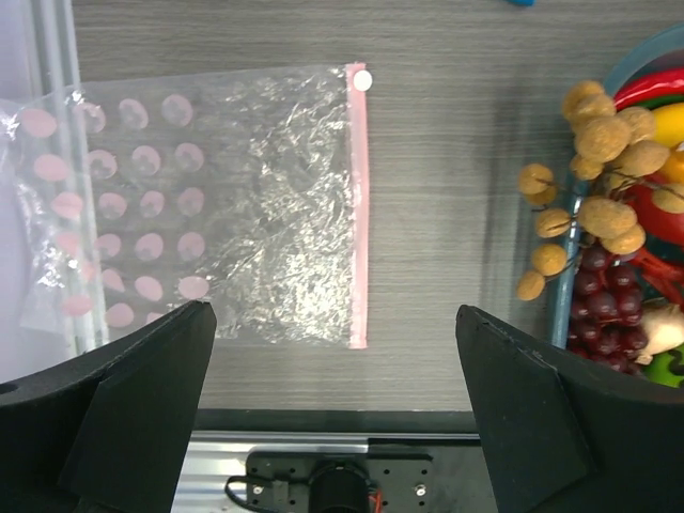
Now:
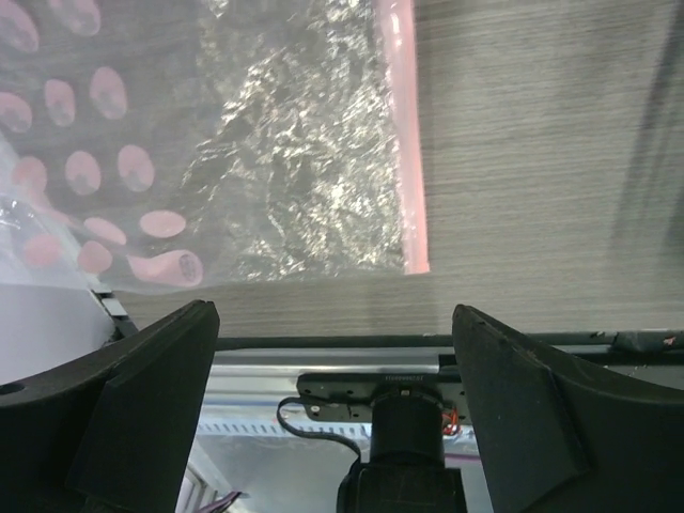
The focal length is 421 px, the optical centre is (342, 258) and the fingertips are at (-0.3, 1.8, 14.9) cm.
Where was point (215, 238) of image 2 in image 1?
[223, 303]
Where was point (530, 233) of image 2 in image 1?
[429, 325]
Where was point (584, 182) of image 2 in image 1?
[457, 291]
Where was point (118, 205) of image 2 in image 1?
[166, 270]
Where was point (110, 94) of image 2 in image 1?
[192, 202]
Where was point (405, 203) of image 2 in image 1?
[355, 291]
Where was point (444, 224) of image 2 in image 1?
[376, 314]
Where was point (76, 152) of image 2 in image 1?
[149, 233]
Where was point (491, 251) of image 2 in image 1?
[406, 337]
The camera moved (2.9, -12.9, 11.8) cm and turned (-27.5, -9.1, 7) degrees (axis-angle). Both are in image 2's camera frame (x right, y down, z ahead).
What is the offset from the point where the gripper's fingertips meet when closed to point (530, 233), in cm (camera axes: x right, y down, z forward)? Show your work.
Match in image 1: (429, 325)
Lens distortion: small
Corrected for the turn = (429, 325) rotated by (27.5, 9.1, -7) degrees = (504, 99)
Disparity in y = 99 - 233 = -134 px
Pixels from centre = 99 - 258 = -159 px
Depth = (focal length * move down - pixels from centre * move ahead) / disparity = (421 * (-12.9) - (-159) * 11.8) / (-134) = (-5430.9 - (-1876.2)) / (-134) = -3554.7 / (-134) = 26.5 cm
Right of the camera = (x - centre x) * depth / focal length = (530 - 342) * 26.5 / 421 = 11.8 cm
Down from the camera = (y - centre y) * depth / focal length = (233 - 258) * 26.5 / 421 = -1.6 cm
Offset = (right, down, depth) - fingertips = (11.8, -1.6, 26.5) - (-0.3, 1.8, 14.9) = (12.1, -3.4, 11.6) cm
If I closed now, would that point be between the fingertips? no
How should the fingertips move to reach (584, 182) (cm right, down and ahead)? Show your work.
Match in image 1: (457, 291)
Lens distortion: small
Corrected for the turn = (457, 291) rotated by (27.5, 9.1, -7) degrees = (539, 52)
Disparity in y = 52 - 182 = -130 px
Pixels from centre = 52 - 258 = -206 px
Depth = (focal length * move down - pixels from centre * move ahead) / disparity = (421 * (-12.9) - (-206) * 11.8) / (-130) = (-5430.9 - (-2430.8)) / (-130) = -3000.1 / (-130) = 23.1 cm
Right of the camera ≈ 13.4 cm
Down from the camera ≈ -4.3 cm
Offset = (right, down, depth) - fingertips = (13.4, -4.3, 23.1) - (-0.3, 1.8, 14.9) = (13.7, -6.1, 8.2) cm
If I closed now, would that point be between the fingertips? no
